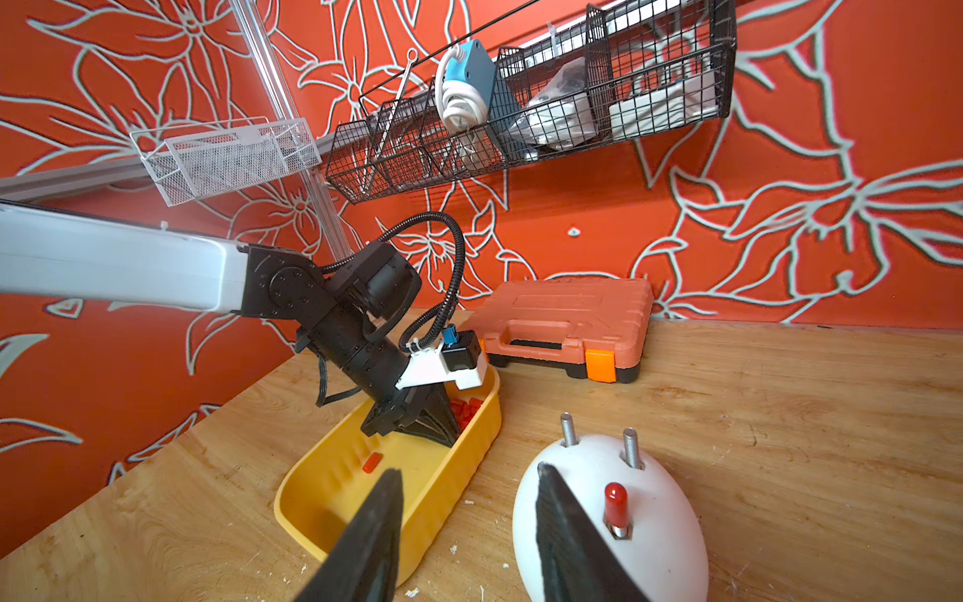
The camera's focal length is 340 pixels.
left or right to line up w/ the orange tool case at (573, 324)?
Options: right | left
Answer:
right
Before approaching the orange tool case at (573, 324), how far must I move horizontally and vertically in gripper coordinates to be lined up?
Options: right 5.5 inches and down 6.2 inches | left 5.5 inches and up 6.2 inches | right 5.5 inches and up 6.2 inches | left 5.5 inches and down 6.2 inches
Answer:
right 5.5 inches and down 6.2 inches
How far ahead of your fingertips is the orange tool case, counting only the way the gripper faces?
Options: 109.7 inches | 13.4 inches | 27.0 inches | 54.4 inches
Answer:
13.4 inches
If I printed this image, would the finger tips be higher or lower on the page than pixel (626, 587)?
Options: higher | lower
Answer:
higher
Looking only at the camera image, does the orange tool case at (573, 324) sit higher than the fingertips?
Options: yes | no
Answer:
yes
